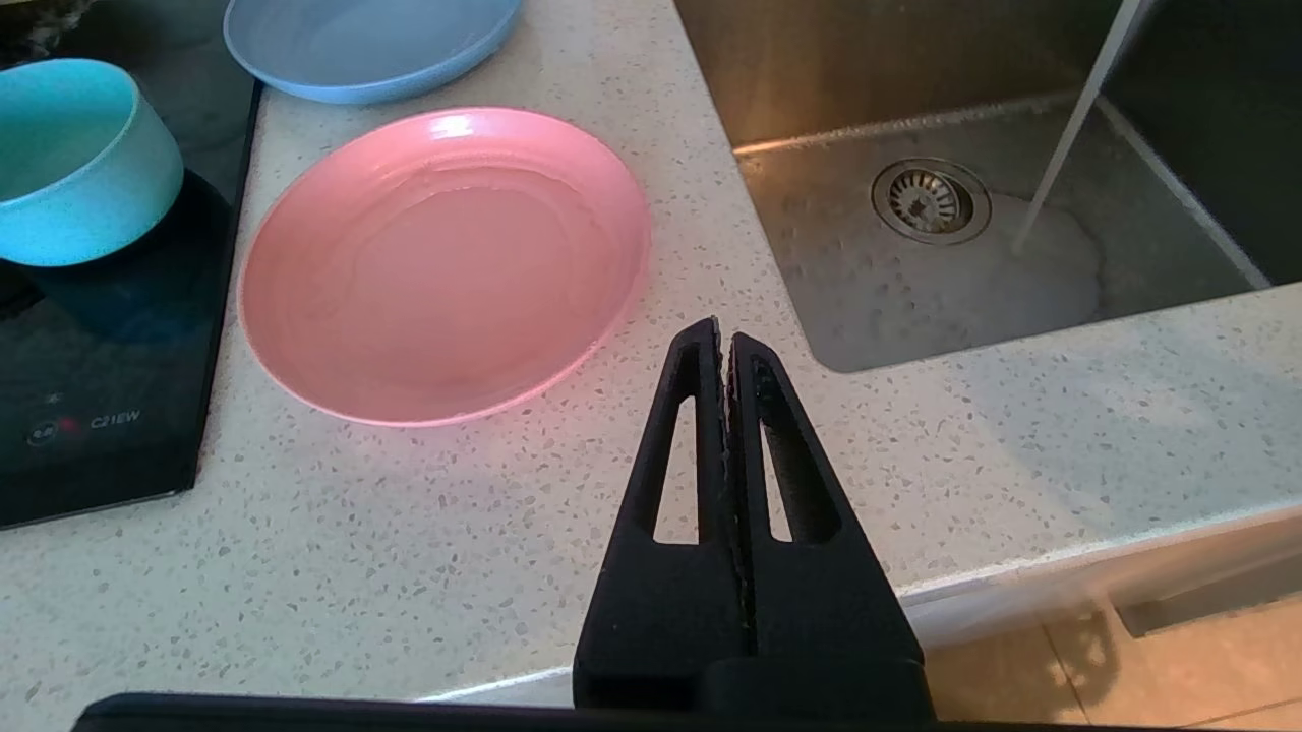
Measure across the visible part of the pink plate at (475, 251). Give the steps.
Actual size ≈ 20.7 cm
Endpoints: (258, 360), (630, 174)
Size in pixels = √((630 − 258)² + (360 − 174)²) = 416 px
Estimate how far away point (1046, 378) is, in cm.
30.5
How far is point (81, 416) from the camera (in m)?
0.311
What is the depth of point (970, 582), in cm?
26.4
